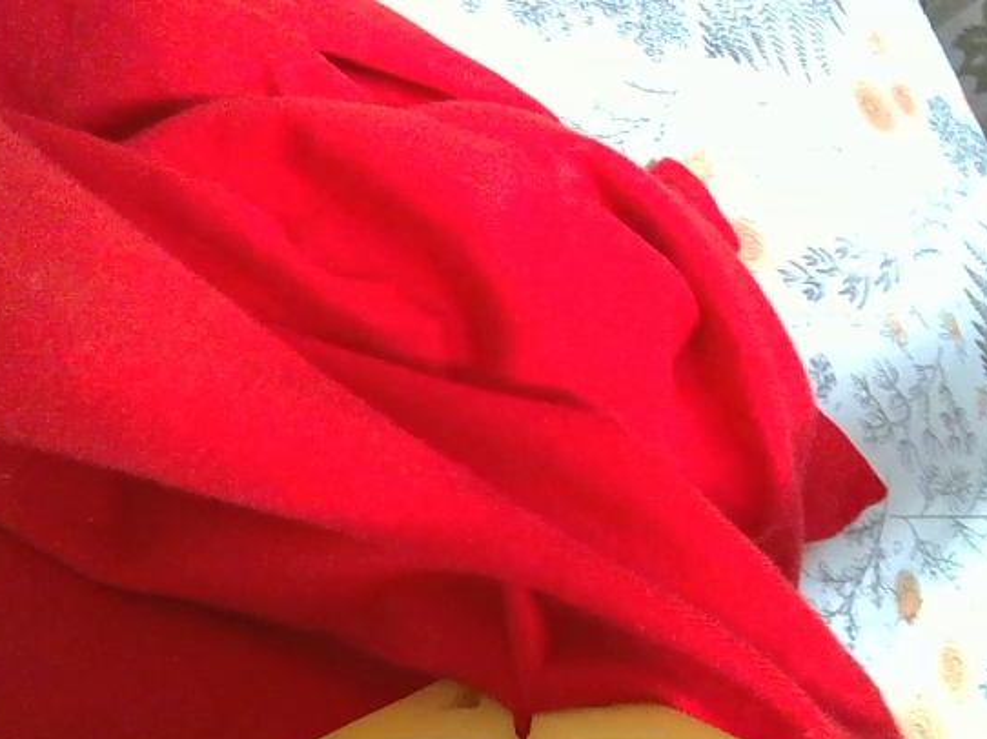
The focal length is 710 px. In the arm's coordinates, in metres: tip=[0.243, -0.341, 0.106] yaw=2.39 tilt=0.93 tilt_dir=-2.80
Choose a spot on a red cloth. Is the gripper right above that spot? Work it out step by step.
Red cloth: pixel (437, 337)
Going straight down, the gripper lands at: (520, 697)
Gap right in the picture ≈ -0.004 m
Gap up in the picture ≈ 0.061 m
Picture right, in the arm's axes = (cos(yaw), sin(yaw)) = (cos(2.39), sin(2.39)) = (-0.731, 0.683)
Picture up, in the arm's axes = (-sin(yaw), cos(yaw)) = (-0.683, -0.731)
Move = gap right · picture right + gap up · picture up = -0.004 · (-0.731, 0.683) + 0.061 · (-0.683, -0.731) = (-0.039, -0.047) m
Goal = tip + move = (0.243, -0.341) + (-0.039, -0.047) = (0.204, -0.388) m
Length of the move = √((-0.039)² + (-0.047)²) = 0.061 m
Lined up (within 0.02 m)? 0.061 ≥ 0.02, so no
